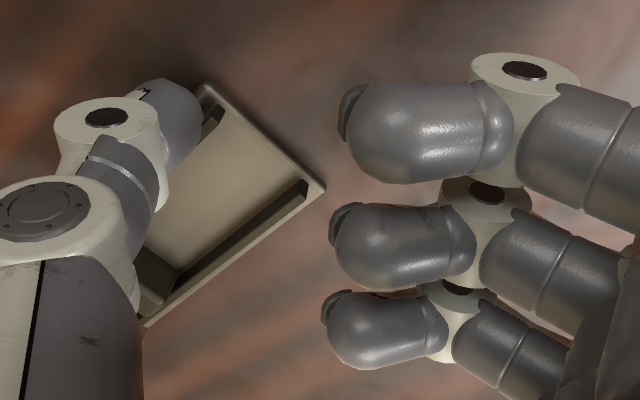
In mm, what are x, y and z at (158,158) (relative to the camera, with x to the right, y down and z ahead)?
(-44, -11, 139)

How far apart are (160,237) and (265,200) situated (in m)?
0.047

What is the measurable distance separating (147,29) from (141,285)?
91 millimetres

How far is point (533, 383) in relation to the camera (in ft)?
0.403

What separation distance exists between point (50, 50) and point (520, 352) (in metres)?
0.166

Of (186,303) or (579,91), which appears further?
(186,303)

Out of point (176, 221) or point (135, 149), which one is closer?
point (135, 149)

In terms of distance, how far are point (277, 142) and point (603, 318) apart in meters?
0.112

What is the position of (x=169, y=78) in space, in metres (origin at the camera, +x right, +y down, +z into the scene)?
(-0.049, -0.040, 0.168)

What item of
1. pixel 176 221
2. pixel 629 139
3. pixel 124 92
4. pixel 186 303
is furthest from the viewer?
pixel 186 303

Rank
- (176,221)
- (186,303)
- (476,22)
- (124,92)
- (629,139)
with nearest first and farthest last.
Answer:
(629,139), (476,22), (124,92), (176,221), (186,303)

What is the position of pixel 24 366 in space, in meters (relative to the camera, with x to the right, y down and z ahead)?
(-0.042, 0.023, 0.072)

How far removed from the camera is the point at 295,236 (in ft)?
0.664

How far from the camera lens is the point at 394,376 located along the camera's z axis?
0.812 feet

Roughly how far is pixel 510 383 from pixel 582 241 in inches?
1.65

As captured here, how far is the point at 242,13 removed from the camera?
15.4cm

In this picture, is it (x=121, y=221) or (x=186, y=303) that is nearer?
(x=121, y=221)

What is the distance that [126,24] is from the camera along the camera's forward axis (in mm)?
159

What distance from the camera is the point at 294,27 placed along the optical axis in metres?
0.155

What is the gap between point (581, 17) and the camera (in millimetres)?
147

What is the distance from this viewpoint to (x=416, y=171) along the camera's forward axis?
96mm

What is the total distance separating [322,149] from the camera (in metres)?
0.179
